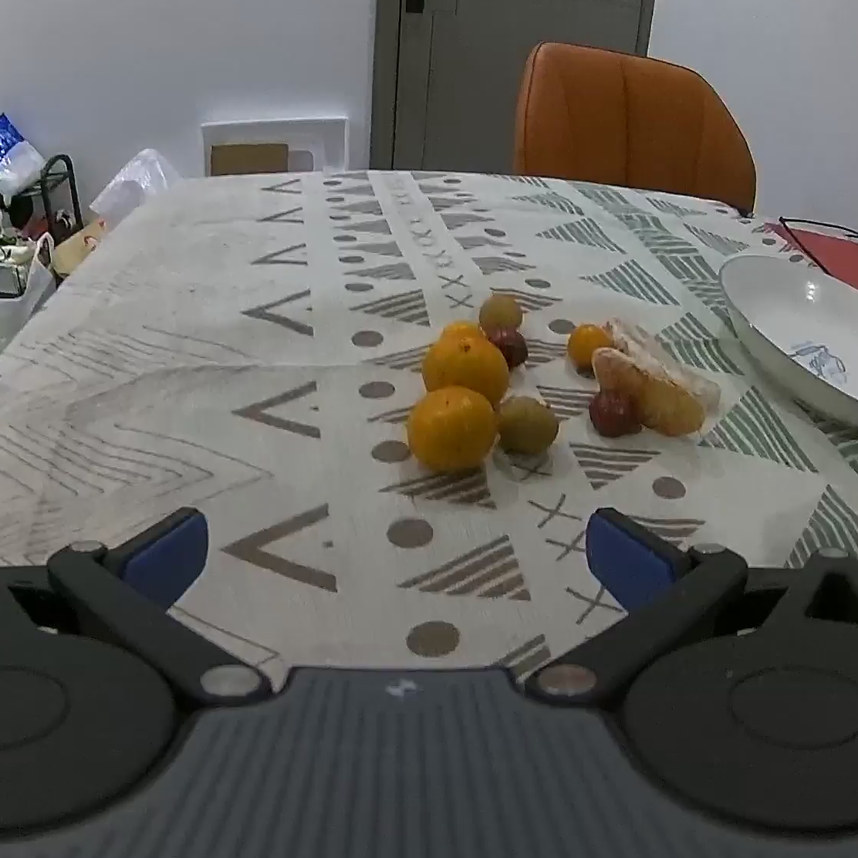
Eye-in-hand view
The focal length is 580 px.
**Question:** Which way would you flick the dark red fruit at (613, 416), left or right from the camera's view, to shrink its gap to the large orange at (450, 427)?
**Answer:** left

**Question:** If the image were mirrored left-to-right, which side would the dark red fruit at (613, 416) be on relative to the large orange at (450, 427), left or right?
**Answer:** left

